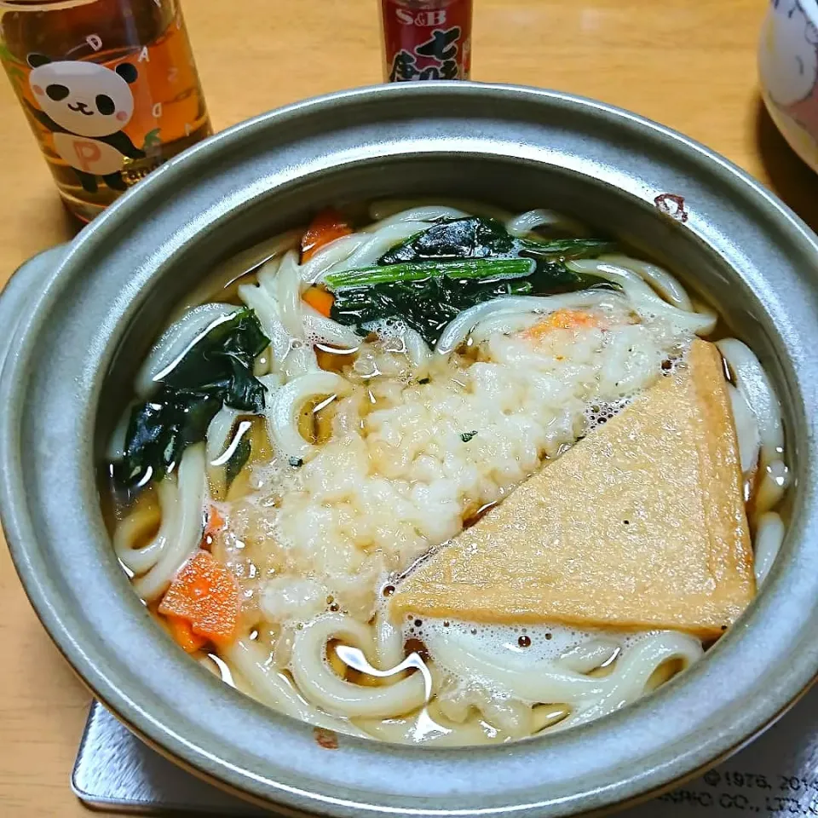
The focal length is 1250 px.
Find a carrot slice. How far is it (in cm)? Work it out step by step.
Location: (204, 598)
Edge pixels: (187, 561), (226, 642)
Size in pixels = √((226 - 187)² + (642 - 561)²) = 90 px
Real size ≈ 2.0 cm
Depth = focal length · real size / size in pixels = 1250 · 2.0 / 90 = 27.8 cm
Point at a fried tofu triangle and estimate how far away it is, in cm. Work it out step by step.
Location: (613, 527)
Edge pixels: (394, 613), (739, 460)
Size in pixels = √((739 - 394)² + (613 - 460)²) = 377 px
Real size ≈ 8.6 cm
Depth = focal length · real size / size in pixels = 1250 · 8.6 / 377 = 28.5 cm
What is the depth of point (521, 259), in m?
0.33
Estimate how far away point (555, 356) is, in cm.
31.3
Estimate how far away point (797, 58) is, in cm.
32.7
